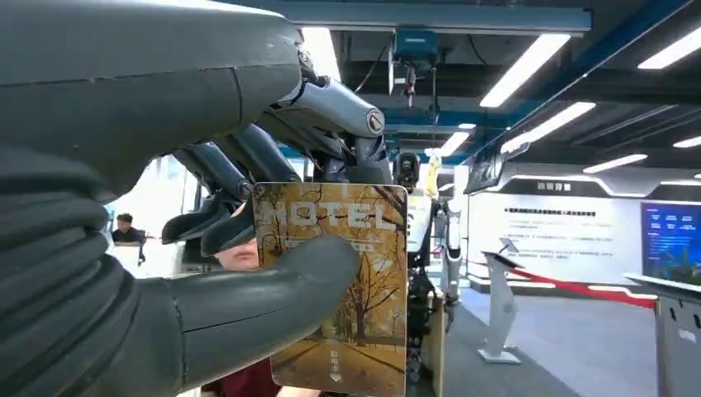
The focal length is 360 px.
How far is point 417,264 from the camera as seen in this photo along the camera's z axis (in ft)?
6.322

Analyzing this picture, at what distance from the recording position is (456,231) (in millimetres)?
1908

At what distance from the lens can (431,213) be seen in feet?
6.097

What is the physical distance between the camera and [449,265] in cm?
189.7

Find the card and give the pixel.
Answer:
(364,330)

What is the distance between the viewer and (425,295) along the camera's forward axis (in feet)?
6.226
